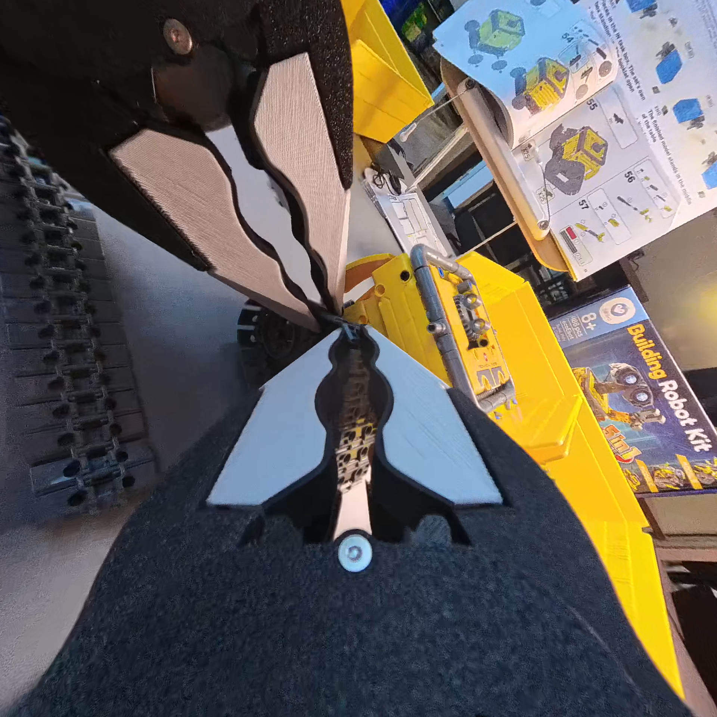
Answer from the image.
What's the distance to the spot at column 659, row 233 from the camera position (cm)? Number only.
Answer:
35.7
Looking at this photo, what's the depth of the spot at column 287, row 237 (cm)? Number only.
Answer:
27.7
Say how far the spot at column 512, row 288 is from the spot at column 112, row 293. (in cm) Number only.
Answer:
54.3
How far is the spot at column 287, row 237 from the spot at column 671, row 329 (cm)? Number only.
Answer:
413.7
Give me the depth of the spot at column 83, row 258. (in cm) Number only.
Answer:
15.5
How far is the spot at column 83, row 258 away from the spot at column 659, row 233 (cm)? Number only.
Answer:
54.6
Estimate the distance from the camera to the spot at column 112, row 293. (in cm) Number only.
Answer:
15.7
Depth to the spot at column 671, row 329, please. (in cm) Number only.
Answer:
295.9
